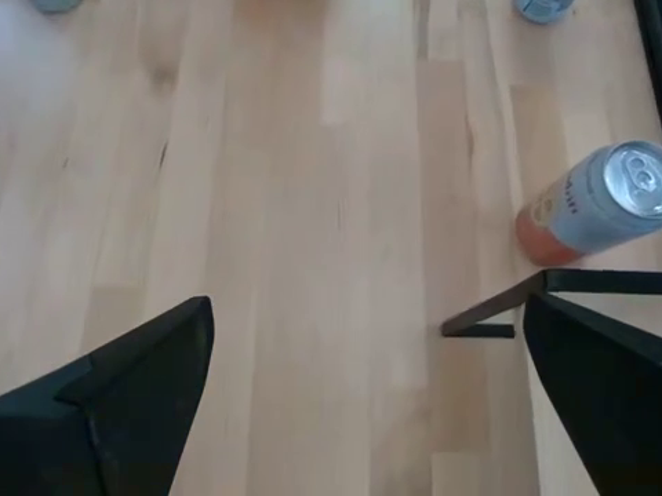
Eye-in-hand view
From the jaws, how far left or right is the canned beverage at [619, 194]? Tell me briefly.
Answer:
For the canned beverage at [619, 194]: 175 mm right.
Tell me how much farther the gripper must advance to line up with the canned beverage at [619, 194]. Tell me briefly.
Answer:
About 181 mm.
